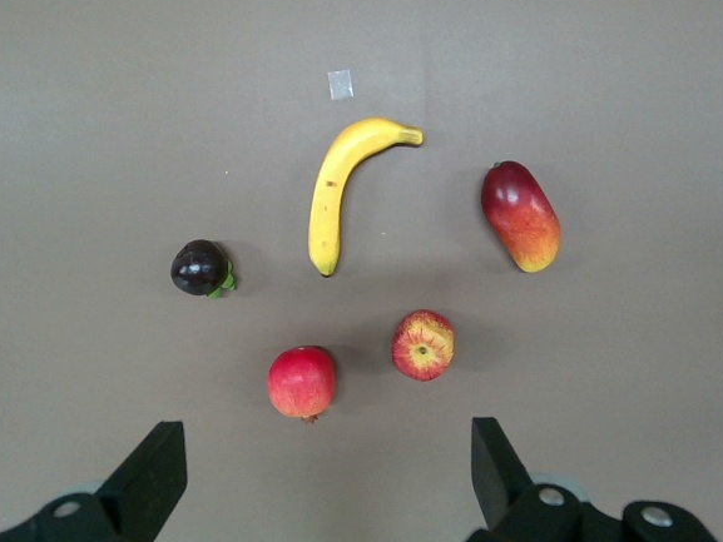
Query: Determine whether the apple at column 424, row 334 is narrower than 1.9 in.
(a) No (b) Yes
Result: a
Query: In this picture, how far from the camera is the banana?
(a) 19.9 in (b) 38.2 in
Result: a
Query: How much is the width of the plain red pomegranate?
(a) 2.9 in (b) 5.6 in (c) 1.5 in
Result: a
